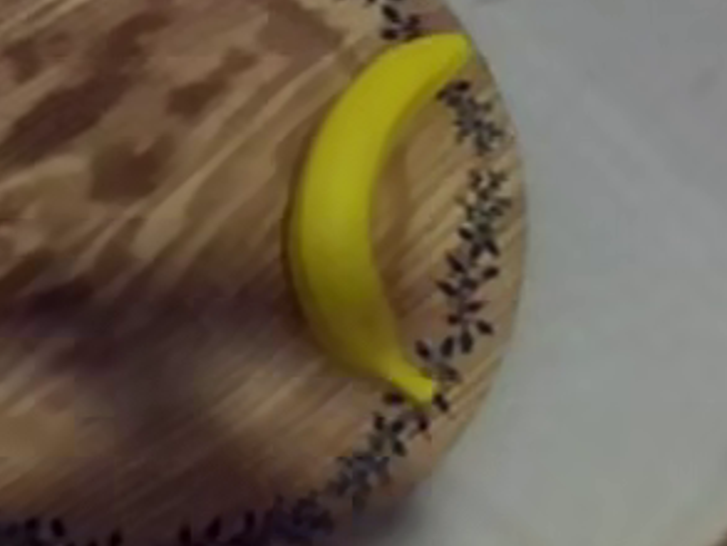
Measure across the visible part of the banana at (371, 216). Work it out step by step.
True span: about 12.4 cm
Edge pixels: (355, 371), (389, 50)
Apparent span = sqrt((389 - 355)^2 + (371 - 50)^2) = 323 px
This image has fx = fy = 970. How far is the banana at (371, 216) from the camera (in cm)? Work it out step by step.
Depth = focal length * true span / apparent span = 970 * 12.4 / 323 = 37.2 cm
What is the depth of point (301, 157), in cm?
38.4
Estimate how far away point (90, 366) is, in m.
0.362
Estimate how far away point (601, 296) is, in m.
0.401
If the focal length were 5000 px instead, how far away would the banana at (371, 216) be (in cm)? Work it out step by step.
Depth = focal length * true span / apparent span = 5000 * 12.4 / 323 = 192.0 cm
